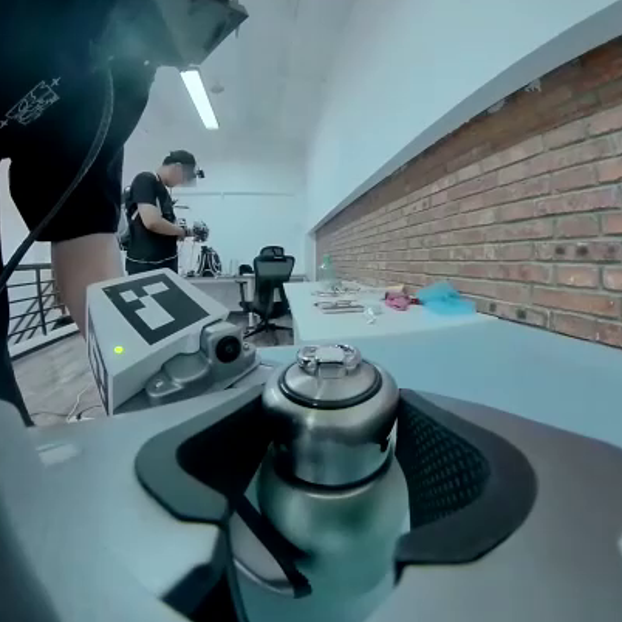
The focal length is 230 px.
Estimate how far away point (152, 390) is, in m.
0.10
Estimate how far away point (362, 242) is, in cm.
170.6
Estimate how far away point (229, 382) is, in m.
0.14
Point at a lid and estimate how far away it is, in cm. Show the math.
Location: (327, 376)
Opposite edges: (282, 377), (379, 377)
Apparent span = 379 - 282 = 97 px
Actual span ~ 3.6 cm
Distance from the camera = focal length * actual span / apparent span = 230 * 3.6 / 97 = 8.5 cm
